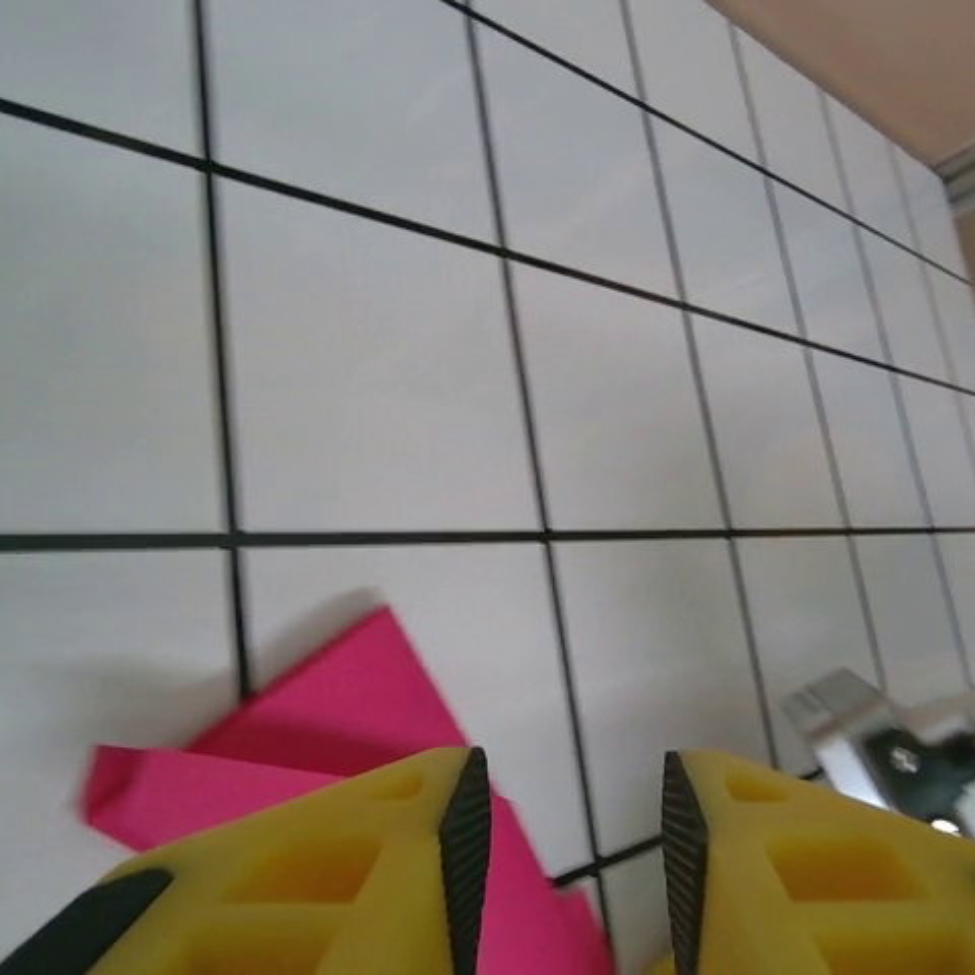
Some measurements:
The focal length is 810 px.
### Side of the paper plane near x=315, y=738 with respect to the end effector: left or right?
Left.

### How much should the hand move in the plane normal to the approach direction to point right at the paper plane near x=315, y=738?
6.1cm left and 6.3cm down.

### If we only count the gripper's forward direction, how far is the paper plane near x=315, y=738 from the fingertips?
7.4cm.

